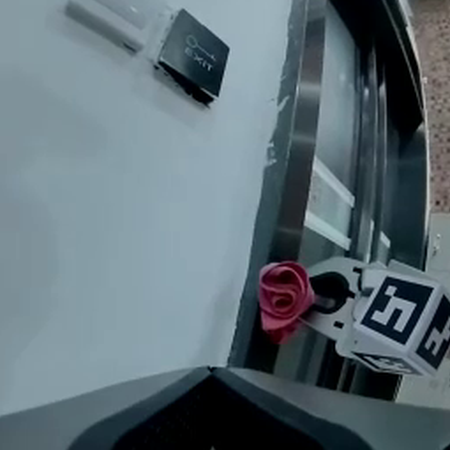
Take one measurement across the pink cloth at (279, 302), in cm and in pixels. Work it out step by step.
Actual span ~ 6.4 cm
Edges: (259, 305), (313, 298)
Apparent span = sqrt((313 - 259)**2 + (305 - 298)**2) = 54 px
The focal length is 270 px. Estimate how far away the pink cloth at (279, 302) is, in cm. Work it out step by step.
Distance from the camera = focal length * actual span / apparent span = 270 * 6.4 / 54 = 32.0 cm
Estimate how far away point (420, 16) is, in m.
2.211
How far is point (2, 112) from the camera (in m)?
0.167
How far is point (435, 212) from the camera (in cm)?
164.0
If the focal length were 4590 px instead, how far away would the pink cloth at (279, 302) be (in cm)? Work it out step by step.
Distance from the camera = focal length * actual span / apparent span = 4590 * 6.4 / 54 = 544.0 cm
